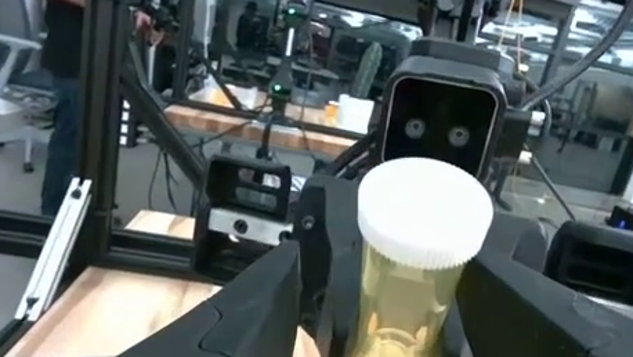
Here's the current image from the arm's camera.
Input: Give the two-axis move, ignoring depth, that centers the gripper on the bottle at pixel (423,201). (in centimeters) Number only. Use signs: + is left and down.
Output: [-0.5, -2.3]
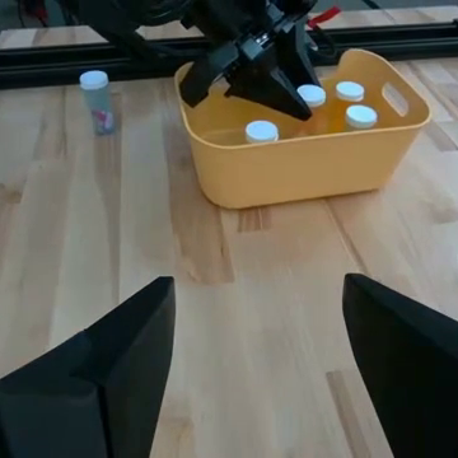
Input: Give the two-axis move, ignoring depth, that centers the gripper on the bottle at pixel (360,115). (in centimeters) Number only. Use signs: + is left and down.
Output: [-10.0, -2.0]
